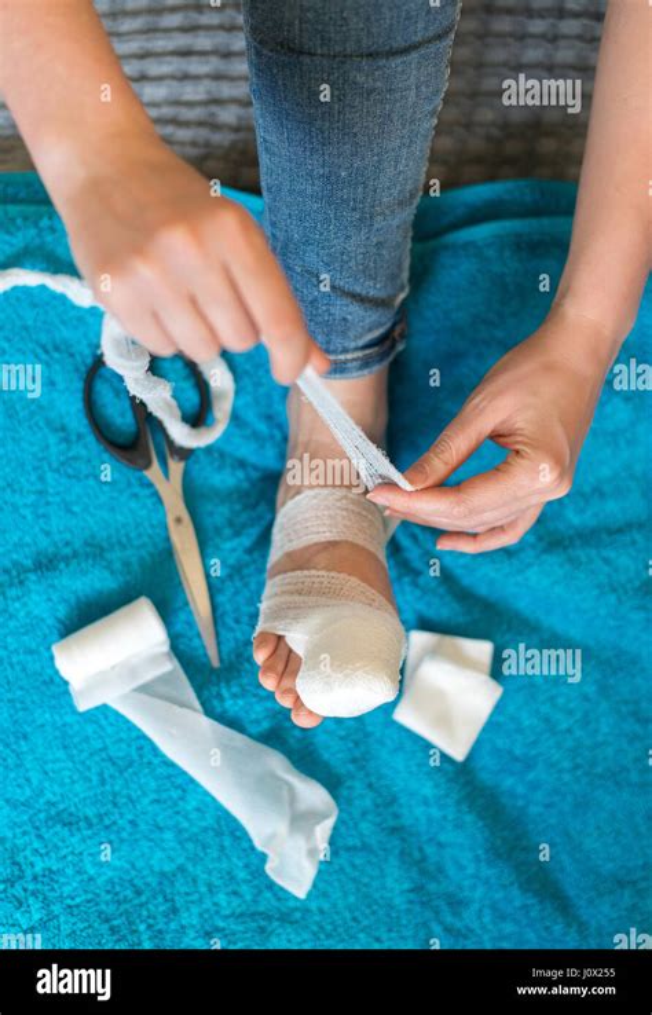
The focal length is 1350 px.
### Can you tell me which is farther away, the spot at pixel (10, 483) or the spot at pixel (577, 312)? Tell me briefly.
The spot at pixel (10, 483), I'd say.

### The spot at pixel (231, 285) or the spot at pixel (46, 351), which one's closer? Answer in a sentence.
The spot at pixel (231, 285) is the nearer one.

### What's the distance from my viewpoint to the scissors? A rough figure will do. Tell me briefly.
Around 75 centimetres.

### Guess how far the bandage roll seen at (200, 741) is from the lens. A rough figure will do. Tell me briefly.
Roughly 74 centimetres.

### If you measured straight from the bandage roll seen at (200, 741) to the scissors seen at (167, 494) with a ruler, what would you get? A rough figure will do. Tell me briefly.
Roughly 14 centimetres.

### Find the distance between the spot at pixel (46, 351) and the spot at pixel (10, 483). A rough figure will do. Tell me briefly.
About 8 centimetres apart.

